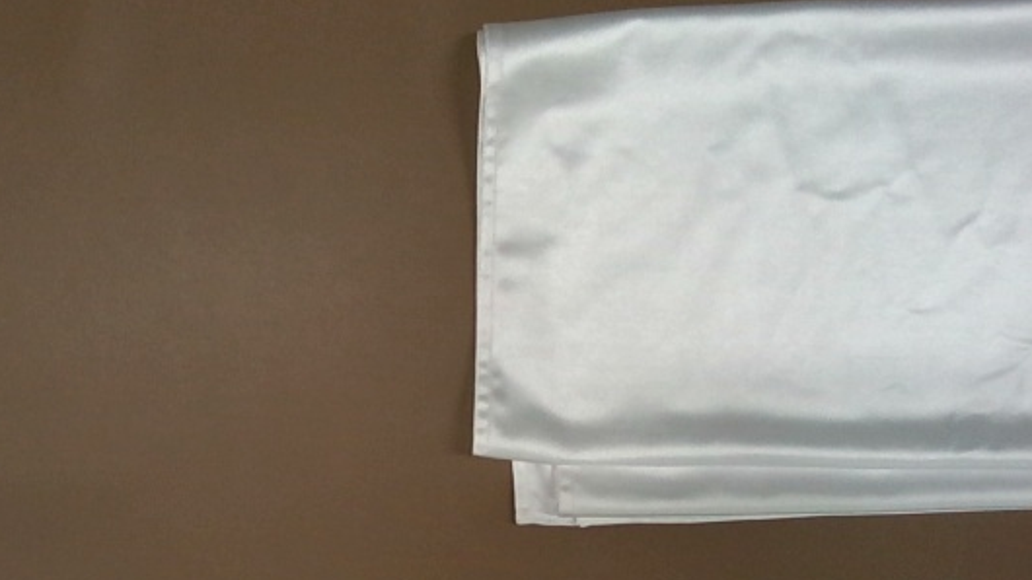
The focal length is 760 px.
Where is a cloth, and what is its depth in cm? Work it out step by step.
Position in the image: (766, 218)
Opposite edges: (754, 6), (771, 515)
Size in the image = √((771 − 754)² + (515 − 6)²) = 509 px
Physical size ≈ 35.9 cm
Depth = focal length × physical size ÷ size in the image = 760 × 35.9 ÷ 509 = 53.6 cm
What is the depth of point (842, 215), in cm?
53.2
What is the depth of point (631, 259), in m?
0.542
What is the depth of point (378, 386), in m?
0.561
